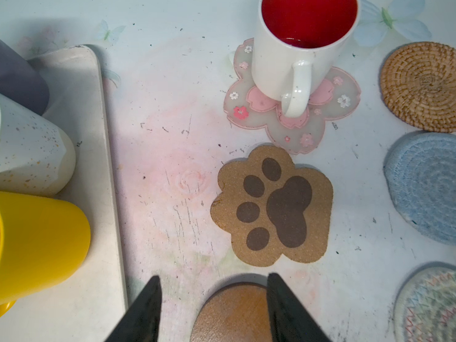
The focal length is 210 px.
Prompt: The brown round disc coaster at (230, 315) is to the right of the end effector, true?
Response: Yes

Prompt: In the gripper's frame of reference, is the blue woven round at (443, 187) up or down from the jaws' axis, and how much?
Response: 0.025 m down

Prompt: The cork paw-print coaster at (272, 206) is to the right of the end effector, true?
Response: Yes

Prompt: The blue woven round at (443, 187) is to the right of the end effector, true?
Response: Yes

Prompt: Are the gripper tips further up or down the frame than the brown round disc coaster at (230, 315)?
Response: Up

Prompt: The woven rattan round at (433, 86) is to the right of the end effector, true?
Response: Yes

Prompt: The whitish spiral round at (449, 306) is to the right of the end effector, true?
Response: Yes

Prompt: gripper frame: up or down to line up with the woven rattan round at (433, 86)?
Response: Up

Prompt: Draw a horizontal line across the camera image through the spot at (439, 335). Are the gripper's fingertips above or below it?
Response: Above

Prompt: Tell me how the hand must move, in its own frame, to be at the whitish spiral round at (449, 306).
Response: 0.215 m right, 0.101 m down and 0.052 m forward

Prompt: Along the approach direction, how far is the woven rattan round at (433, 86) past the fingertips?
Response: Around 0.188 m

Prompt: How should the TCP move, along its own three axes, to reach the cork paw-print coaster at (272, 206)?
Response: 0.066 m right, 0.050 m down and 0.119 m forward

